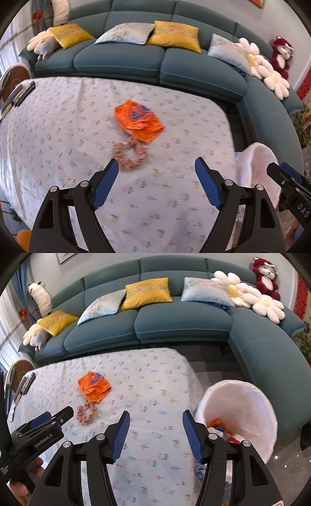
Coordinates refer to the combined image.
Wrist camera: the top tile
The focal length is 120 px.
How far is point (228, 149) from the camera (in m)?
0.297
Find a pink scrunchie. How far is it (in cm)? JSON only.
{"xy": [129, 154], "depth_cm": 25.9}
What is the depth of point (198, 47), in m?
0.758
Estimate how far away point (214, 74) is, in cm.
69.7
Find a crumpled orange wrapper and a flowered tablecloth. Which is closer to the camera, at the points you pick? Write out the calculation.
Crumpled orange wrapper: pixel (139, 120), depth: about 27.8 cm
Flowered tablecloth: pixel (175, 195), depth: about 22.0 cm
Compare the depths: 22.0 < 27.8
Answer: flowered tablecloth
